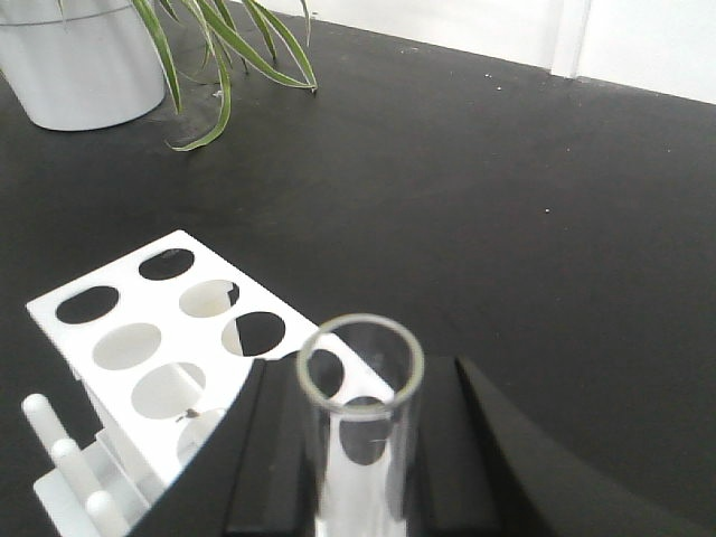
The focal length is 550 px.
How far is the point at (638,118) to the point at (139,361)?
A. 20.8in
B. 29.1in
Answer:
A.
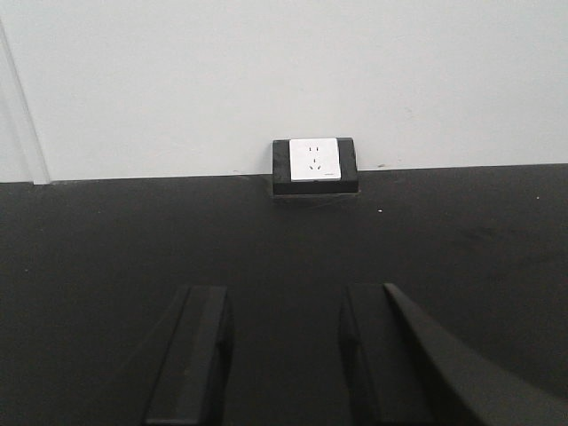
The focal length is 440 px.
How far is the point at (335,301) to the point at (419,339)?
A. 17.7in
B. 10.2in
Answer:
A.
